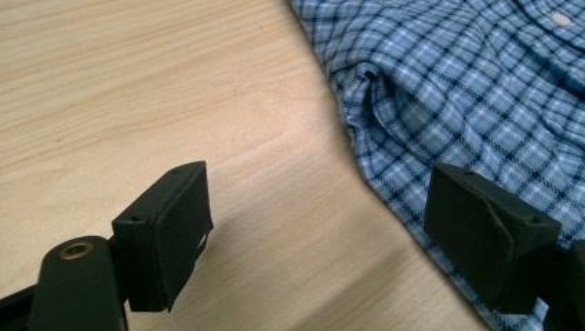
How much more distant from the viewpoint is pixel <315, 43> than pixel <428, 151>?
37 mm
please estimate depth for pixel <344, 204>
118 mm
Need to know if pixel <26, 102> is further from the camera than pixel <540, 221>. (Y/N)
Y
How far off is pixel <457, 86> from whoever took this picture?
114 mm
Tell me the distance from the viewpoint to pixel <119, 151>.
122 mm
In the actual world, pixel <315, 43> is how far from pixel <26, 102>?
133 mm
